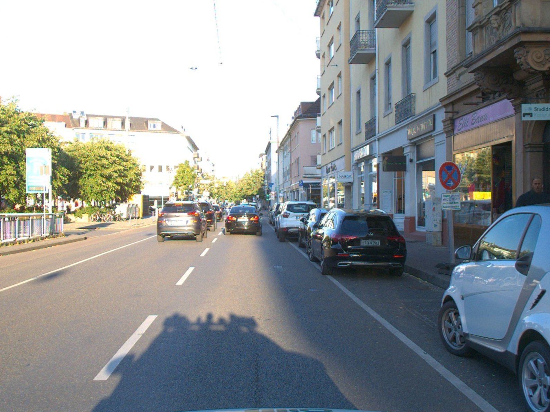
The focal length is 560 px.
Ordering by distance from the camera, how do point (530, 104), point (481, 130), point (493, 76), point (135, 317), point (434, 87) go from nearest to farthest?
1. point (135, 317)
2. point (530, 104)
3. point (493, 76)
4. point (481, 130)
5. point (434, 87)

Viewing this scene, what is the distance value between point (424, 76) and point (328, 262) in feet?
34.4

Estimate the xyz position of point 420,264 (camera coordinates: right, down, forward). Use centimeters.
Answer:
(345, 134, 1330)

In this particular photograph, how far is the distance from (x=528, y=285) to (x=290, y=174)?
7379 cm

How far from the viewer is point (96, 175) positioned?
4691 cm

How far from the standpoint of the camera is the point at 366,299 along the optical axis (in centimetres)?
941

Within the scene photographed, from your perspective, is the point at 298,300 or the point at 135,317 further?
the point at 298,300

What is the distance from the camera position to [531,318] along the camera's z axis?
4346 millimetres

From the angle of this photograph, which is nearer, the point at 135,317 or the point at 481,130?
the point at 135,317

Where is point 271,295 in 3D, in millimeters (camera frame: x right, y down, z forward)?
(-59, 1478, 9664)

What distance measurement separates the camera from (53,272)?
12860 mm

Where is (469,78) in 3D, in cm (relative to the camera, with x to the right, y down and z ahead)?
(556, -349, 1607)

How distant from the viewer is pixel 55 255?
17.9 meters

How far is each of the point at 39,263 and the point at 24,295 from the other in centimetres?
613

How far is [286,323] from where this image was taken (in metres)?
7.45

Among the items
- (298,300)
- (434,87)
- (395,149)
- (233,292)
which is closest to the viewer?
(298,300)

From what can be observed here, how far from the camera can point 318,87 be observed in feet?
156

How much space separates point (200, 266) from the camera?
13.9 metres

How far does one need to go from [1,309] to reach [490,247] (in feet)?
22.8

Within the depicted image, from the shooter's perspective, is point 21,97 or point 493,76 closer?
point 493,76

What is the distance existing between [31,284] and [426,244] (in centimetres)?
1266

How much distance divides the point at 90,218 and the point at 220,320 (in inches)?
1666

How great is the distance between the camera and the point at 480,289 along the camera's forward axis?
5.37 m
